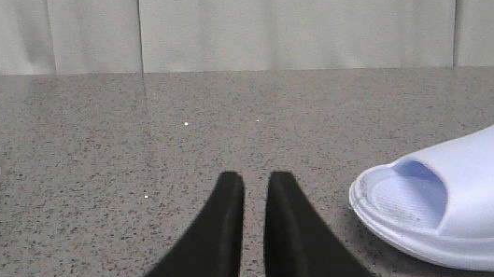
Q: Distance from the end of the fingers to the slipper at (464, 203), please. Reply in plain English.
A: The Euclidean distance from the gripper fingertips to the slipper at (464, 203) is 17.7 cm.
